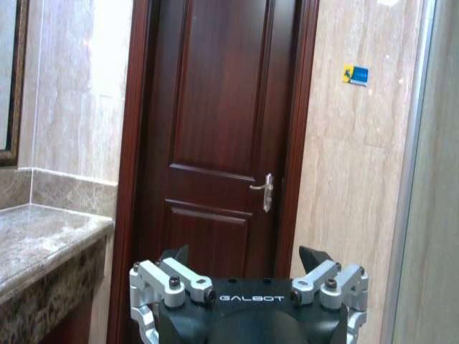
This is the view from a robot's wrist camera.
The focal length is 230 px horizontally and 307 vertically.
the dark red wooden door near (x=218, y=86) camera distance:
115.9cm.
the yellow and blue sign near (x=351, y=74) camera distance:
110.4cm.
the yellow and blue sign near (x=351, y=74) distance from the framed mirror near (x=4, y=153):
146.5cm.
